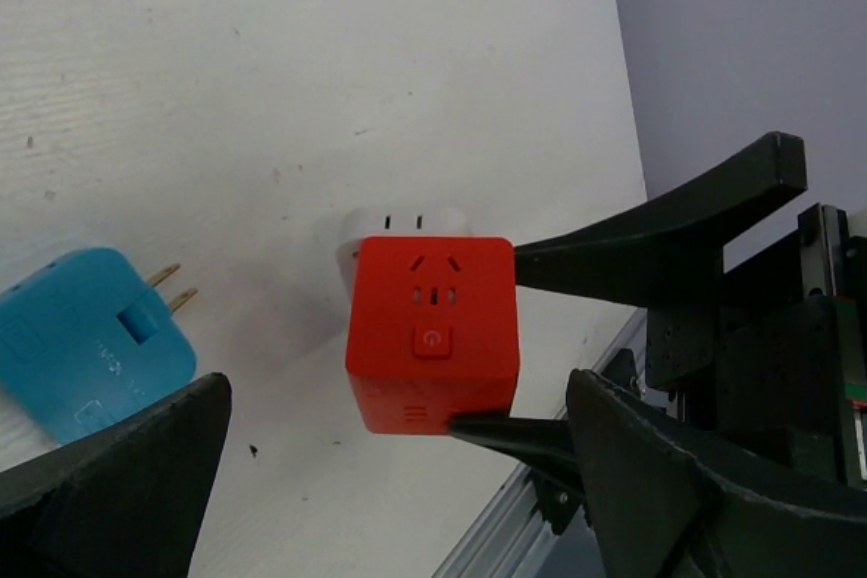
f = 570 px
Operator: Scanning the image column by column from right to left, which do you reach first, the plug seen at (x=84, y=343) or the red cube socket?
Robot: the red cube socket
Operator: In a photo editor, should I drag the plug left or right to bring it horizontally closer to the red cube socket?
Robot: right
